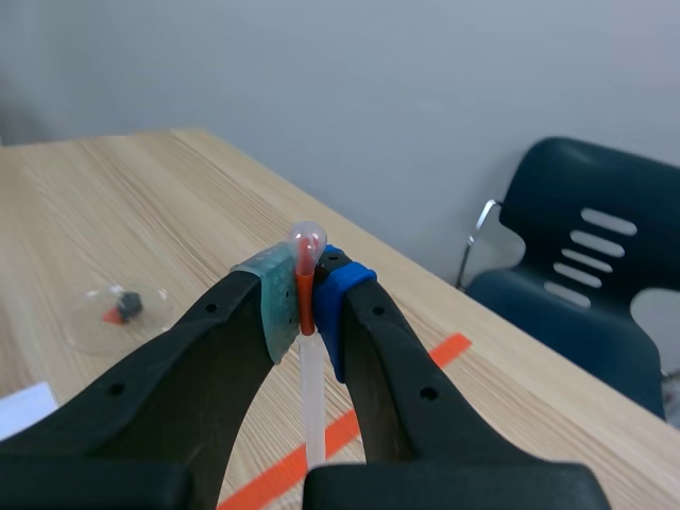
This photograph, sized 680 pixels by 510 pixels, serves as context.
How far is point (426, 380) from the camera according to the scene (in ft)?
0.224

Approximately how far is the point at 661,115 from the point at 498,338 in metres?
0.708

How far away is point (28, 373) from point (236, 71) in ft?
2.671

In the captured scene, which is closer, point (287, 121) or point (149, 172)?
point (149, 172)

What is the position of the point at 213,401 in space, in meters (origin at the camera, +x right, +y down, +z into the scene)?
(-0.027, 0.029, 0.082)

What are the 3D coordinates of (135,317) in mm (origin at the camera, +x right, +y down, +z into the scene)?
(-196, 60, 383)

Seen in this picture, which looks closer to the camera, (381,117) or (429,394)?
(429,394)

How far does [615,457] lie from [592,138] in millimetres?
745

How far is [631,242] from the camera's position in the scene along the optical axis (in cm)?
84.6

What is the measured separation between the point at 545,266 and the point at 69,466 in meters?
1.041

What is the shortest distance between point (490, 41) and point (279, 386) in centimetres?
80.1

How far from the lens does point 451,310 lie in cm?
46.0

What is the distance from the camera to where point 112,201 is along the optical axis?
1.809 feet

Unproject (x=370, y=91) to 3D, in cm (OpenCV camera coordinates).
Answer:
(5.3, -36.2, 93.2)

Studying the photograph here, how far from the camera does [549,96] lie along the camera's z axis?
0.852m

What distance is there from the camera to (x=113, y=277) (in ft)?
1.392

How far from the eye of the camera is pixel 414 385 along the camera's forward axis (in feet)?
0.221

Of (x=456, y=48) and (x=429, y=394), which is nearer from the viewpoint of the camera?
(x=429, y=394)

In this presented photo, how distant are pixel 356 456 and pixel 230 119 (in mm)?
912

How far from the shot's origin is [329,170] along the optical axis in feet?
3.469

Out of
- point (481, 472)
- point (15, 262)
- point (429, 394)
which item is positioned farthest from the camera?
point (15, 262)

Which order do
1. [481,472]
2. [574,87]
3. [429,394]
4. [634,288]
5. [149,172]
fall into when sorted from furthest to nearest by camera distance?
1. [634,288]
2. [574,87]
3. [149,172]
4. [429,394]
5. [481,472]

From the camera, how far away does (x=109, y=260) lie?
1.466ft
